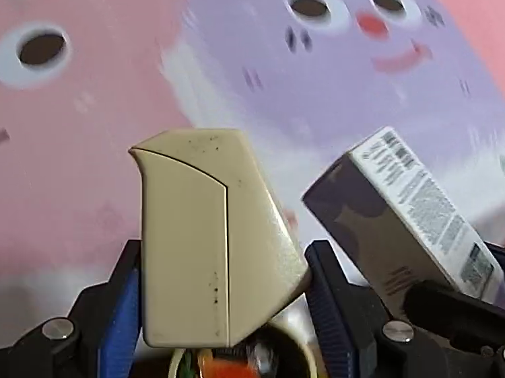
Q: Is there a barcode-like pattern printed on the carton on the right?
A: Yes, there is a barcode-like pattern on its white printed side.
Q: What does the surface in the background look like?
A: It is a pastel surface, mostly pink, purple and white, printed with cartoon faces.
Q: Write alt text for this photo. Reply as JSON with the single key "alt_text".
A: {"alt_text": "A gripper's two jaws around a beige plastic object, with a small printed carton to the right."}
Q: How wide does the hand have to open to take the object located at x=207, y=238? Answer in centimeters. Just the number.
A: 3.9
